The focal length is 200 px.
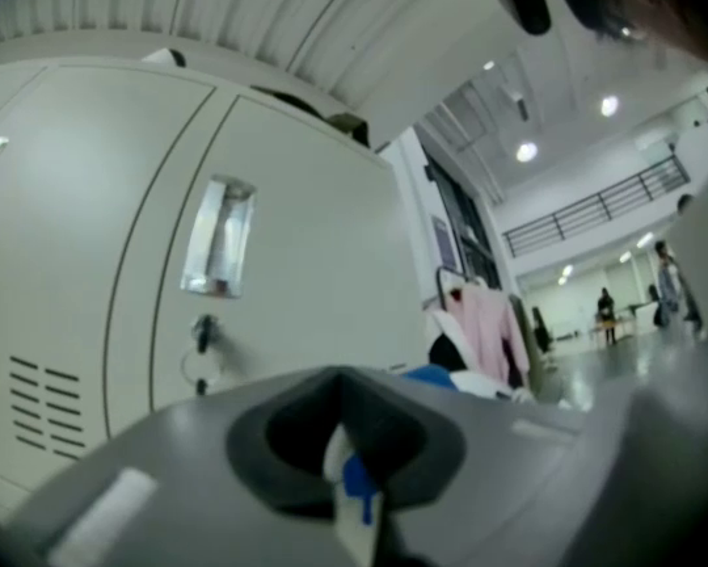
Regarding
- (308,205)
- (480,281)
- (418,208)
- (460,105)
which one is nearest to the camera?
(308,205)

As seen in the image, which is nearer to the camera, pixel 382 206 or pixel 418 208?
pixel 382 206

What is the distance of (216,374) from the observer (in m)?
0.112

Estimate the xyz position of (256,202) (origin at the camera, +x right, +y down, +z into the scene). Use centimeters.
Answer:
(-8.9, -7.3, 15.8)

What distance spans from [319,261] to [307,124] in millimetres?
215

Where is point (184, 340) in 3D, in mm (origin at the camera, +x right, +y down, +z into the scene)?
(-111, 40, 103)

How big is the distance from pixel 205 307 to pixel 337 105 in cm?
141.2

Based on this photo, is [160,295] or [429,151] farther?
[429,151]

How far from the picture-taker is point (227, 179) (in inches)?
5.65

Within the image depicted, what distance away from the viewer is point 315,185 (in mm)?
209

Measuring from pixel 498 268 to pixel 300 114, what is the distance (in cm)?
510.0

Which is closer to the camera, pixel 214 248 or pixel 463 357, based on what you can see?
pixel 214 248

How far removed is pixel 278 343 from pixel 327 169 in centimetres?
21.2

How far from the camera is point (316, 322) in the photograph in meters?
0.171

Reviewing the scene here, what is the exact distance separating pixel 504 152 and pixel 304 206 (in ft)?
19.206

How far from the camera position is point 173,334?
99 millimetres

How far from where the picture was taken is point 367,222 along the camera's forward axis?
0.827 ft

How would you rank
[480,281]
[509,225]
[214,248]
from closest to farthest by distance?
1. [214,248]
2. [480,281]
3. [509,225]

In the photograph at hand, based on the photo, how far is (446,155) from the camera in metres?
3.365

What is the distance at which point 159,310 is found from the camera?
9.5 cm

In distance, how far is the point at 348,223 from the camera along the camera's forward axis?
22.8 cm

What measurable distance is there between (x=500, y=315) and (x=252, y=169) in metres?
1.052

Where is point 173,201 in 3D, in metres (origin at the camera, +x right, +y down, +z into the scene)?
(-0.140, -0.063, 0.111)
